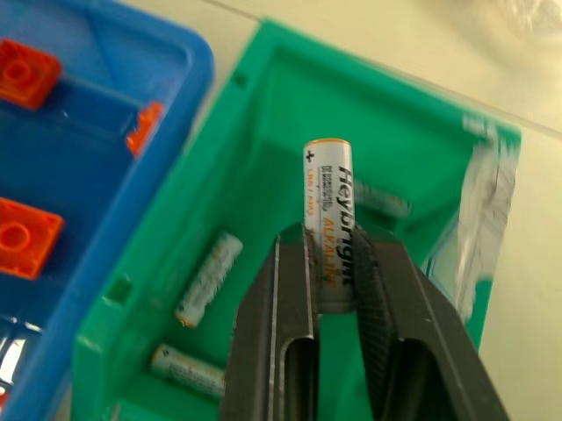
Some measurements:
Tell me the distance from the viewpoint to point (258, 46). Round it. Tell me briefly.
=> About 13cm.
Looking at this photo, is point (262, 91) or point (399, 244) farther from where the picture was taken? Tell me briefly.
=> Point (262, 91) is further.
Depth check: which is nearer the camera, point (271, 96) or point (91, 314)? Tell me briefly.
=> Point (91, 314), by the look of it.
